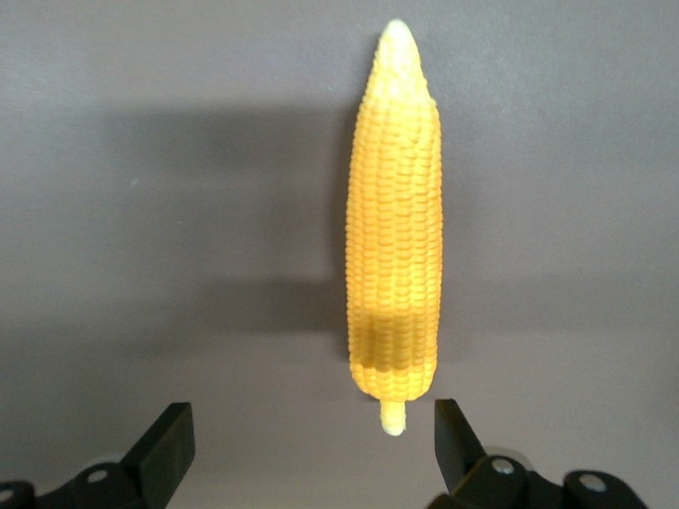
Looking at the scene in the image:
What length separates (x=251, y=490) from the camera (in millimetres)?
305

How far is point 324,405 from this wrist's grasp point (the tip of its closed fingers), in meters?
0.118

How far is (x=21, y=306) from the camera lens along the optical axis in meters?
0.260

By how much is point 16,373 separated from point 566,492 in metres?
0.331

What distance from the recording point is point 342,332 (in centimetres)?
25.5

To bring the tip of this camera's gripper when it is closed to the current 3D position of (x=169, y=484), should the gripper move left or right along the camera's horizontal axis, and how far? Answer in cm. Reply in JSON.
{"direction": "left", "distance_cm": 4.4}

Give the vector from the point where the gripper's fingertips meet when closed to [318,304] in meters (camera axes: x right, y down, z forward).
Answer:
(-0.003, -0.030, 0.086)

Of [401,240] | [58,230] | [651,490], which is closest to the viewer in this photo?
[401,240]

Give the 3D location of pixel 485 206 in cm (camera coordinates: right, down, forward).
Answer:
(7.8, -2.7, 22.4)

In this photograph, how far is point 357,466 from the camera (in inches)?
11.49

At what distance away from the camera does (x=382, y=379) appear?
21.4cm

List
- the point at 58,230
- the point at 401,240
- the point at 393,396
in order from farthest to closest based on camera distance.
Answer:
1. the point at 58,230
2. the point at 393,396
3. the point at 401,240

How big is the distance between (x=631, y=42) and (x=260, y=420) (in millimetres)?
303

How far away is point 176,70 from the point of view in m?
0.208

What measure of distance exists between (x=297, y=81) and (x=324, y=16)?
3.2 centimetres

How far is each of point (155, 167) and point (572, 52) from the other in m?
0.222

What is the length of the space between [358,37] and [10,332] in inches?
11.14

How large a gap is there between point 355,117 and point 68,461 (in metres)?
0.322

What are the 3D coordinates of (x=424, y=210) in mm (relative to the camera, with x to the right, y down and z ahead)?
(38, -21, 189)

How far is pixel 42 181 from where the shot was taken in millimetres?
231

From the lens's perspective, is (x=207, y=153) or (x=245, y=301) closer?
(x=207, y=153)

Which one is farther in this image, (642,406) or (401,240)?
(642,406)

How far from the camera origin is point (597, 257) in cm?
23.1

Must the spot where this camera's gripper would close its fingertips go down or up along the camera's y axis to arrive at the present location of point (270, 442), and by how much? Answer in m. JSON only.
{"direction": "down", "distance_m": 0.072}

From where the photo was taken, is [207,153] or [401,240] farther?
[207,153]

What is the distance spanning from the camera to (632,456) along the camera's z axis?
277 mm

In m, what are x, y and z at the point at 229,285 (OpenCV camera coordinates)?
(-0.068, 0.018, 0.248)
